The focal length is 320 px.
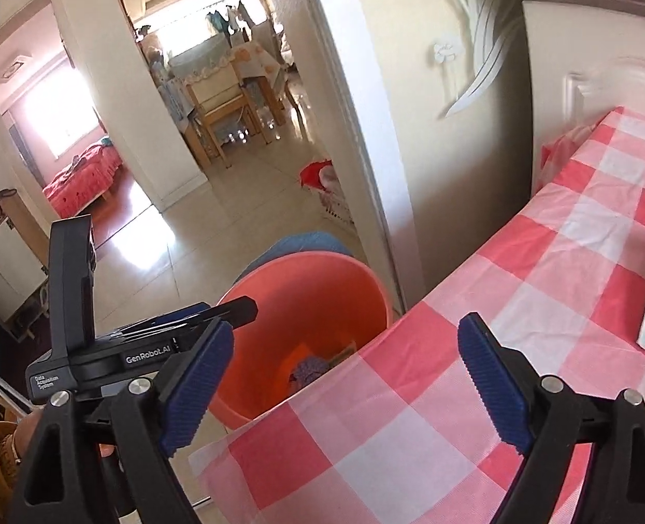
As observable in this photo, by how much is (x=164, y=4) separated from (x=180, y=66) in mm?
3344

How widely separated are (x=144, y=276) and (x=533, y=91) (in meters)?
1.824

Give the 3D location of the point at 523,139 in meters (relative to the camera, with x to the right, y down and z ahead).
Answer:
(0.462, -0.276, 0.582)

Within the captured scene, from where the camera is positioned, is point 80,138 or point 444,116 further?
point 80,138

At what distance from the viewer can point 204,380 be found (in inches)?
3.61

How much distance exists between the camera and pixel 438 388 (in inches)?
6.57

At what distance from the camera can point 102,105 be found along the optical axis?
154.1 centimetres

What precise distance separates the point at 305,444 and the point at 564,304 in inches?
7.36

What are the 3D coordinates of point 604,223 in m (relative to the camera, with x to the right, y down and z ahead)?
(0.227, -0.025, 0.180)

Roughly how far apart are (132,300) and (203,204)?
776 millimetres

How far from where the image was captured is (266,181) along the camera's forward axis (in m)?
1.793

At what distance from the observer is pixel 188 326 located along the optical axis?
0.547 feet

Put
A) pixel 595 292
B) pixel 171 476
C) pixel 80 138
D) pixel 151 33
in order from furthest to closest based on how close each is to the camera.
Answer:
pixel 80 138, pixel 151 33, pixel 595 292, pixel 171 476

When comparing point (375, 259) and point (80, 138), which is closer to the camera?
point (375, 259)

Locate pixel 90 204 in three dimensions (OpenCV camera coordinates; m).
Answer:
(-2.792, -0.600, 3.001)

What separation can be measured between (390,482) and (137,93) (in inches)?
90.36

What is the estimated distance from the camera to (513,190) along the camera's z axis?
2.164ft

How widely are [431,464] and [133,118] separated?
7.592 ft

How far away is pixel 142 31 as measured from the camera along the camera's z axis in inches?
118.24

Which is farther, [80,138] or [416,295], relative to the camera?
[80,138]

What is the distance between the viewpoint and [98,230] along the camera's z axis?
245.2 cm

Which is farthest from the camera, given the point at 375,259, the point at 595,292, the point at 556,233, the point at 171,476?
the point at 375,259

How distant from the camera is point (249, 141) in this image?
2429 millimetres
